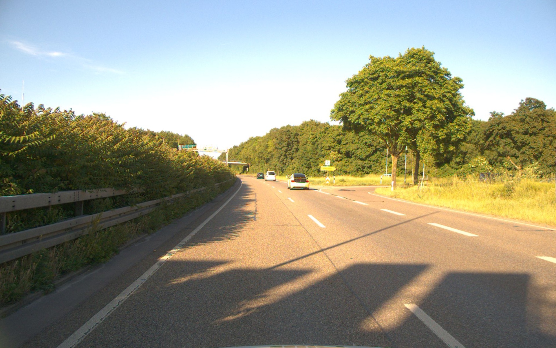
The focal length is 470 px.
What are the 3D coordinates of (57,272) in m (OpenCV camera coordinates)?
(-3.13, 1.34, 6.51)

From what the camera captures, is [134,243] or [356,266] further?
[134,243]

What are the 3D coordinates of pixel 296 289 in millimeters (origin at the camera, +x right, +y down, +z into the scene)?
(198, 1556, 6470)

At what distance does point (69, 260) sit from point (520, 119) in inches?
2744

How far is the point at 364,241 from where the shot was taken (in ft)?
36.2

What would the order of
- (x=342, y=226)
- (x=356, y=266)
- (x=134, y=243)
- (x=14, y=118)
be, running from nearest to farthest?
(x=14, y=118), (x=356, y=266), (x=134, y=243), (x=342, y=226)

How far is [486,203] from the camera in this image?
20.9 metres

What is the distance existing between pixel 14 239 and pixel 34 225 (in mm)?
1112

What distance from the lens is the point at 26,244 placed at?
19.7 ft

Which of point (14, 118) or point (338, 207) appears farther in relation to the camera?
point (338, 207)

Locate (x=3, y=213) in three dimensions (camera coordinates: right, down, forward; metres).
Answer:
(-3.42, 0.49, 5.72)

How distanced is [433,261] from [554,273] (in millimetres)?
1908

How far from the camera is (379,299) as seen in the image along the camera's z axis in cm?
596

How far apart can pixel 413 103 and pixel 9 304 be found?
1720 inches

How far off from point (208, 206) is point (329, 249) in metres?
13.0

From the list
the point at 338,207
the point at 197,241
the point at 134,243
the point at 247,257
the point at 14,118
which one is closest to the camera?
the point at 14,118

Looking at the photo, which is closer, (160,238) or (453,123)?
(160,238)

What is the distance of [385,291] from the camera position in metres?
6.31

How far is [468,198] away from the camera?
2695 centimetres

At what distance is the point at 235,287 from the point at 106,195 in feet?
14.4

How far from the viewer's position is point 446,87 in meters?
42.3

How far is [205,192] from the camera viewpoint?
2442 centimetres

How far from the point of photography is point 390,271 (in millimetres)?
7634
